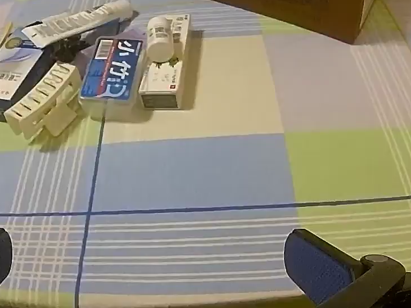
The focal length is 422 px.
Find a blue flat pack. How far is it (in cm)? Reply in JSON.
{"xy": [113, 75], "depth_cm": 40.3}
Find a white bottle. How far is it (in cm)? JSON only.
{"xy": [161, 38], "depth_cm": 40.2}
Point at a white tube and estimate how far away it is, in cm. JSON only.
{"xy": [82, 23], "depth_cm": 48.3}
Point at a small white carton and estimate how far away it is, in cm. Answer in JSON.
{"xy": [164, 81], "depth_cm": 40.1}
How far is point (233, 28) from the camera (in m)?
0.475
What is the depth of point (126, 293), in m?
0.302
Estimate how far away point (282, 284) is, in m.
0.282
